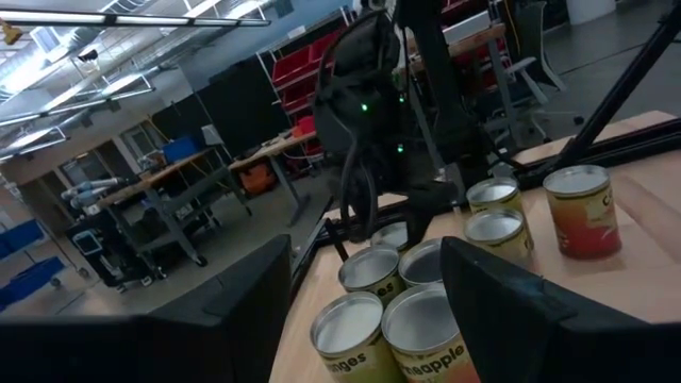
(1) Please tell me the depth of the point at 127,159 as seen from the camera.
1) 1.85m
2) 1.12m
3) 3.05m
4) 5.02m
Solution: 4
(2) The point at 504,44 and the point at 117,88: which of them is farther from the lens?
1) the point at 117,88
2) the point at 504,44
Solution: 1
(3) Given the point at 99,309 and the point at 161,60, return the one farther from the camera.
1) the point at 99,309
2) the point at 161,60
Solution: 2
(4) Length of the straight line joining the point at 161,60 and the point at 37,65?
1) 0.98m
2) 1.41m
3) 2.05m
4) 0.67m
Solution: 2
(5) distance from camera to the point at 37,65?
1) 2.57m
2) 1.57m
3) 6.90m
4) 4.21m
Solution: 4
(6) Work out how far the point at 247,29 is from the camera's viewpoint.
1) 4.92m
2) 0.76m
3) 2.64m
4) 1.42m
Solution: 1
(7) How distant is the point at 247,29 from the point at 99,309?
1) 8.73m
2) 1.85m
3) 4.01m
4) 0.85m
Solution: 3
